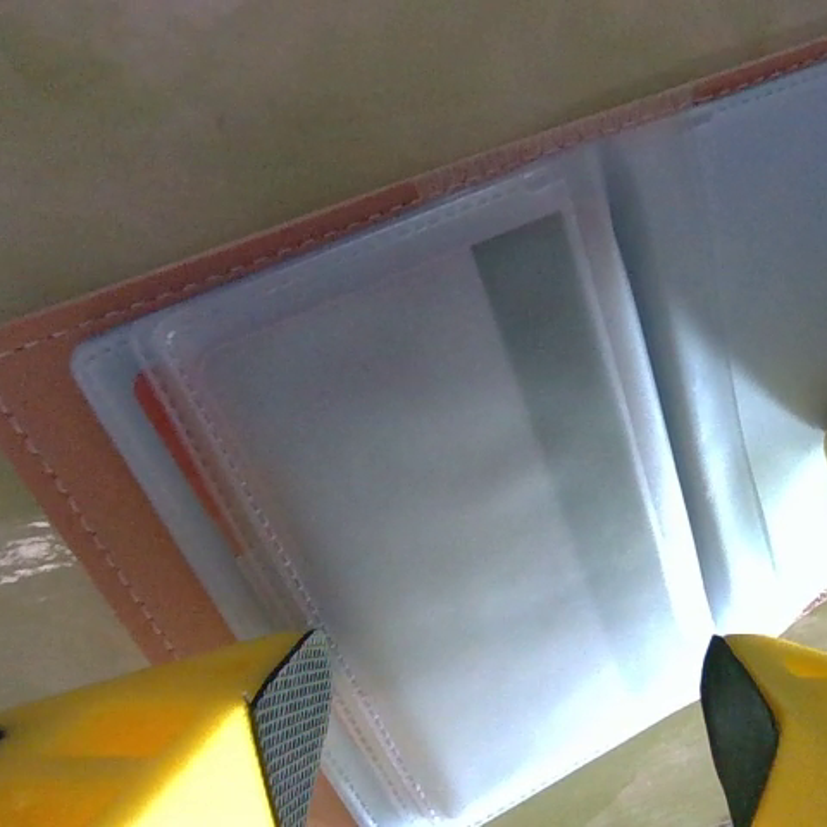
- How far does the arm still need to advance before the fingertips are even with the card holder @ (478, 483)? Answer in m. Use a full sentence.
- To be level with the card holder @ (478, 483), the gripper must still advance 0.012 m.
